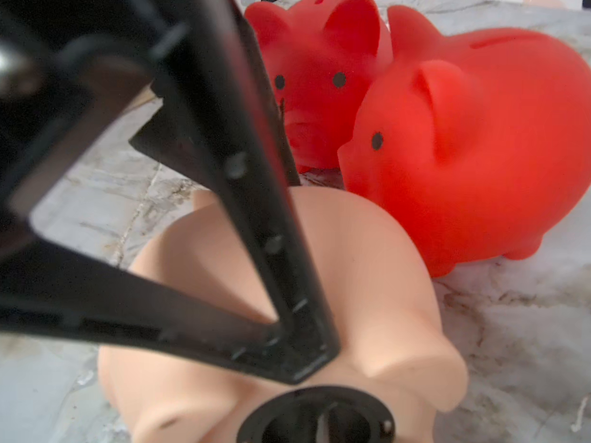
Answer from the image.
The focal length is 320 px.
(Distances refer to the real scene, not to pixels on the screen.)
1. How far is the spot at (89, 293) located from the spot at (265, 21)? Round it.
approx. 0.19 meters
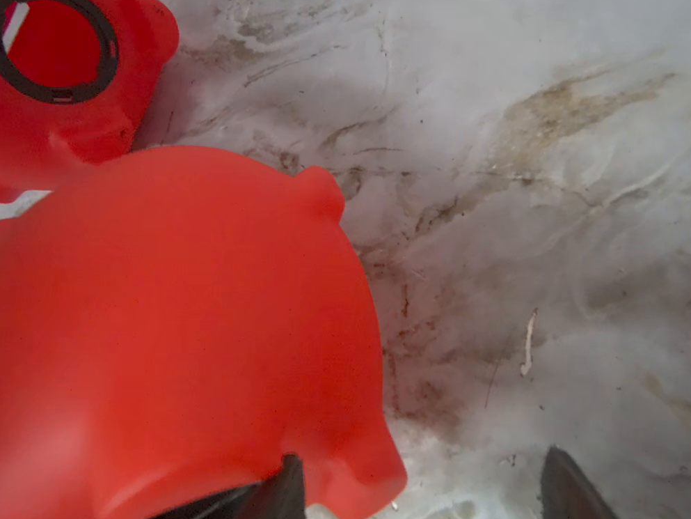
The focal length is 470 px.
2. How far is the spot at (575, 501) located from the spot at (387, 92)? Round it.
approx. 0.15 meters
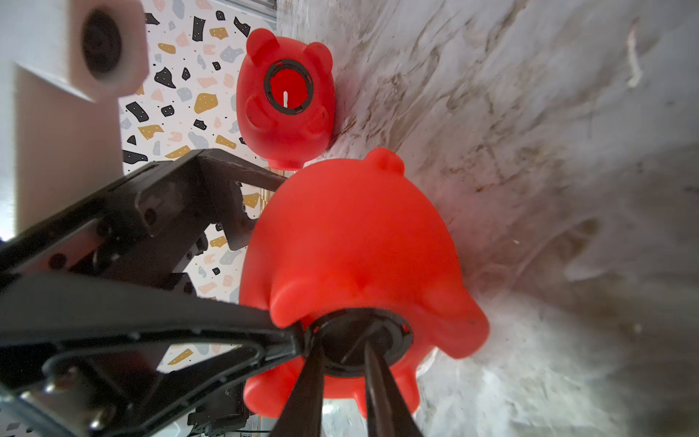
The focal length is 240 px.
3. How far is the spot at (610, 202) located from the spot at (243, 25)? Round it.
approx. 0.80 meters
